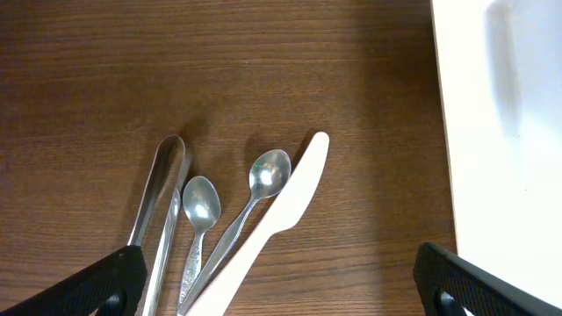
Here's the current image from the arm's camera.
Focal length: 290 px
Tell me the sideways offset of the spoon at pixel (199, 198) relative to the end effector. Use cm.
Approximately 5.5 cm left.

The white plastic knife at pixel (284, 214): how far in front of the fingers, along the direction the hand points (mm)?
The white plastic knife at pixel (284, 214): 98 mm.

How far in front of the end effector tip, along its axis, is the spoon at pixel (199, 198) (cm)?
Around 9.2 cm to go.

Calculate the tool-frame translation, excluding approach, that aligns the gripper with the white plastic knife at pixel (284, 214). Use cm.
It's 0.3 cm right and 5.6 cm down.

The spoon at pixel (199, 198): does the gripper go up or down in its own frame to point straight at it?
Go down.

